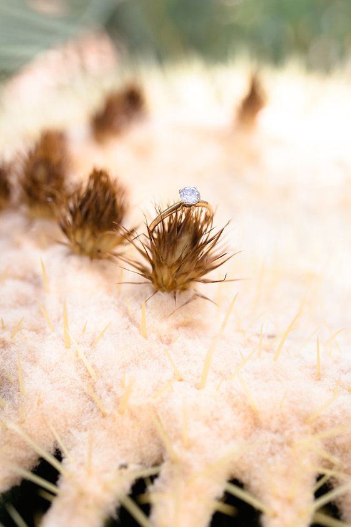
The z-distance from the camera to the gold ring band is 195 mm.
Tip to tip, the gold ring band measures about 18 mm.
